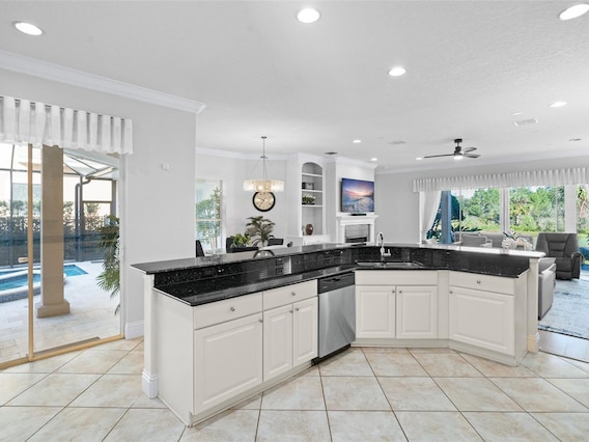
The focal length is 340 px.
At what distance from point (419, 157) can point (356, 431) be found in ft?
23.0

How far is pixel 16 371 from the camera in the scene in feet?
9.70

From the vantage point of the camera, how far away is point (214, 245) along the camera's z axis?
7.32 m

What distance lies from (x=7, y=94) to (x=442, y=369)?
4603mm

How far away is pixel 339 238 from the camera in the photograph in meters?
8.15

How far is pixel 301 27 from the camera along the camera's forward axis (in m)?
2.45

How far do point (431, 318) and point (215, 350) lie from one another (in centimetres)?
233

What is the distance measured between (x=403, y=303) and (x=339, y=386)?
1194 mm

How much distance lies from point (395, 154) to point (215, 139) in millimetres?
4064

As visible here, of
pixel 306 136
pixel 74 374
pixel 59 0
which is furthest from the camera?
pixel 306 136

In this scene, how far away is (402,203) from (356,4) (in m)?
8.52

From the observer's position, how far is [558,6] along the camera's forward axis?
7.22 ft

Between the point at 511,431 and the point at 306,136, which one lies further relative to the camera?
the point at 306,136

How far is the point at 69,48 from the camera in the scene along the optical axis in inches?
109

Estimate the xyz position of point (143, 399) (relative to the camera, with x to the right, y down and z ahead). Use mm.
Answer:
(-1143, 1354, 2525)

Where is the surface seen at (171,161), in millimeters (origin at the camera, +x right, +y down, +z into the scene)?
(-1480, -718, 4017)

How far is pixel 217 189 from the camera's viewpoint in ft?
24.4

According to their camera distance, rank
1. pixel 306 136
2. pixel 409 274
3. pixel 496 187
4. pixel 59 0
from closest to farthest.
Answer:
pixel 59 0, pixel 409 274, pixel 306 136, pixel 496 187

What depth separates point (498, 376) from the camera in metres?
2.95

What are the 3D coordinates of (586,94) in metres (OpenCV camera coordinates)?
(3.27, -1.41, 3.80)

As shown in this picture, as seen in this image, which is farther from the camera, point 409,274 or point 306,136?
point 306,136

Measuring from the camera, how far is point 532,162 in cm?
797

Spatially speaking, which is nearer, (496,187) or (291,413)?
(291,413)
